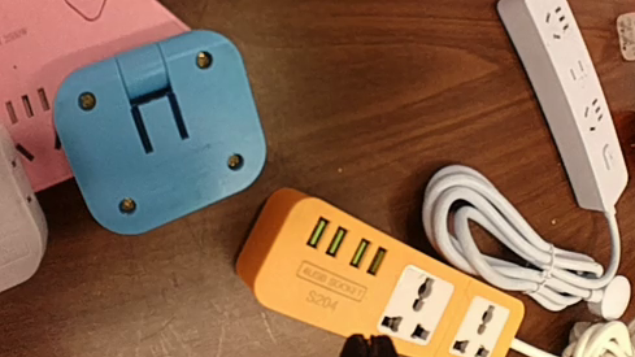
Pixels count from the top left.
Scanning the picture left to right like English text, which would you reach first, the white power strip at pixel x=564, y=82 or the long orange power strip at pixel x=379, y=283?
A. the long orange power strip
B. the white power strip
-> A. the long orange power strip
When listing objects in order starting from the image's left edge, does the white power strip at pixel x=564, y=82 come after or before the gripper?
A. before
B. after
-> B. after
